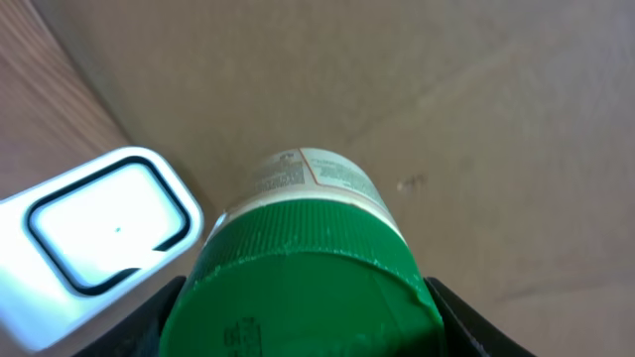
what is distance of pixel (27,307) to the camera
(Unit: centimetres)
Somewhere near 20.1 cm.
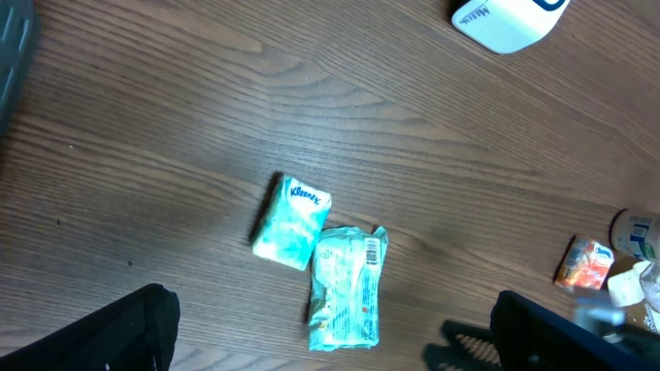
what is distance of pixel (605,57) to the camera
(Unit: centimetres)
Somewhere near 44.9 cm.
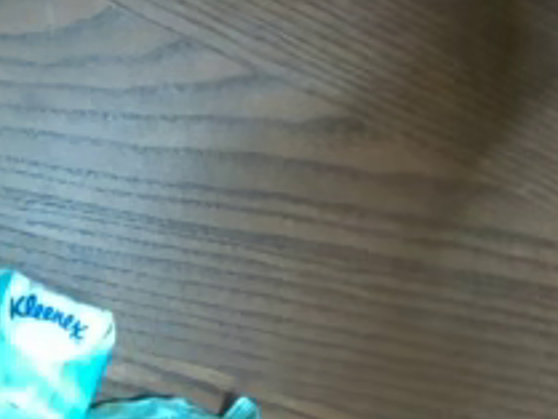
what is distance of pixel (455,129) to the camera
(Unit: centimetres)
Somewhere near 40.8 cm.
